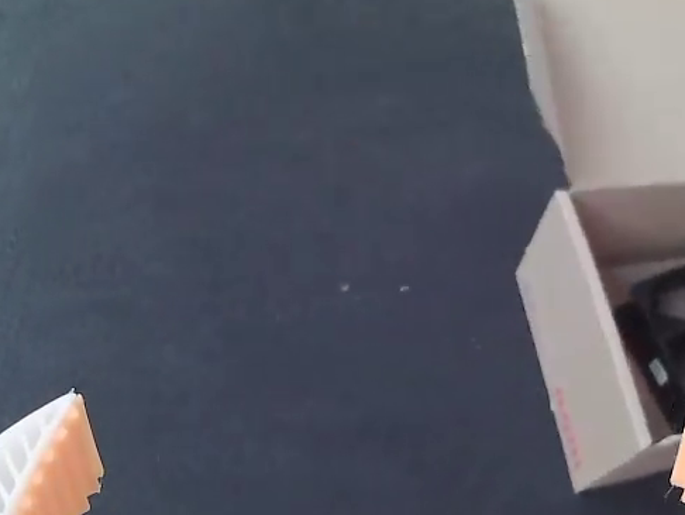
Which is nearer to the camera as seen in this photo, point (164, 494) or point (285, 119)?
point (164, 494)

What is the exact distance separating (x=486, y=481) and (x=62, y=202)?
0.291 m

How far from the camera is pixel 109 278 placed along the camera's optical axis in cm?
41.8

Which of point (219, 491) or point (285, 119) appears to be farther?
point (285, 119)

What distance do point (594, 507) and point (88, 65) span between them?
16.70 inches

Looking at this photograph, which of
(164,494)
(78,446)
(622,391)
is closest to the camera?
(78,446)

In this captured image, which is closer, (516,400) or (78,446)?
(78,446)

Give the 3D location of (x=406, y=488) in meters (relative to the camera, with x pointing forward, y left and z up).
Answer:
(0.372, -0.031, -0.114)

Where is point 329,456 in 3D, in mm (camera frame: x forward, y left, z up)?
(378, 7, -99)

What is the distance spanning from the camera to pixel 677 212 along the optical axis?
15.31 inches

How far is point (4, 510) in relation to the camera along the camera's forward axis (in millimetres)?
96

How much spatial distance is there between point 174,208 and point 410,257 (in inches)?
5.50

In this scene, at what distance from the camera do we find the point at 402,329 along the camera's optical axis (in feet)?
1.359

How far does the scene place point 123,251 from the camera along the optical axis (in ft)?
1.399

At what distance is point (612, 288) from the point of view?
0.433m

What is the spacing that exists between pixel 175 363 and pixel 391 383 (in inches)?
4.46

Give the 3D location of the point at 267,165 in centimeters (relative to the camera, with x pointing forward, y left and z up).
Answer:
(46.0, 4.5, 5.5)

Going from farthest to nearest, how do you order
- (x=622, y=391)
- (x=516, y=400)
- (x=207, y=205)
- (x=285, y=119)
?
(x=285, y=119), (x=207, y=205), (x=516, y=400), (x=622, y=391)

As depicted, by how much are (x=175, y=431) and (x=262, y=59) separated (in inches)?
10.00

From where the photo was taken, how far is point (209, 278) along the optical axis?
1.383 ft

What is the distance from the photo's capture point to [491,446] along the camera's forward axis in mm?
385

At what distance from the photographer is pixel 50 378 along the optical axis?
38.6 cm

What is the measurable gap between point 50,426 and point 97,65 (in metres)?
0.429
